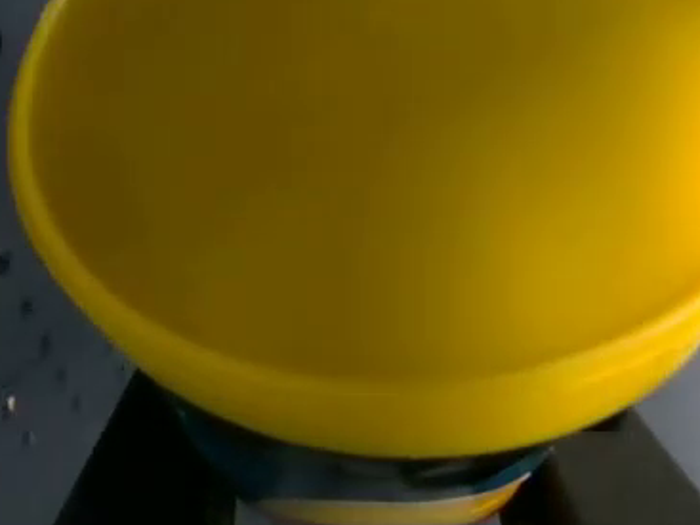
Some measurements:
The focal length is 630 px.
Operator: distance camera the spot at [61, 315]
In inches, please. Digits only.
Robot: 10.4
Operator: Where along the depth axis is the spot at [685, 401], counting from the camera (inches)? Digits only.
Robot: 12.3
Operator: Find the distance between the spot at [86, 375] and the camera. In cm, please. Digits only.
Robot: 29.1
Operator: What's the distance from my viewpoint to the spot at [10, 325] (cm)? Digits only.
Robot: 24.8
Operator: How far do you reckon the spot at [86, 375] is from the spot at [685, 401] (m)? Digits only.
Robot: 0.292
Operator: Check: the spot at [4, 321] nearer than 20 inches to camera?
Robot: yes
